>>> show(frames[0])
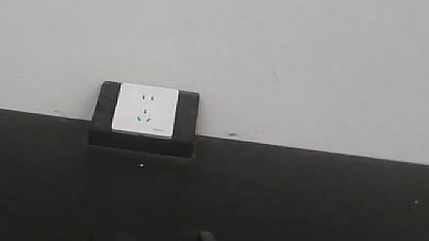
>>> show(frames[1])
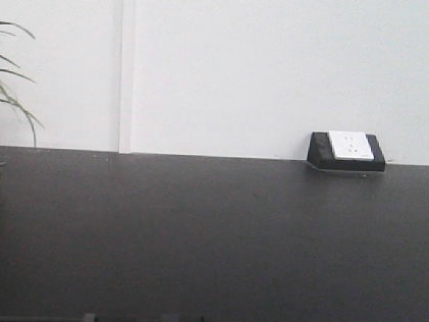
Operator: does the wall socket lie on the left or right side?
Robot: Right.
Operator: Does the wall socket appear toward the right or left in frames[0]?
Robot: Left.
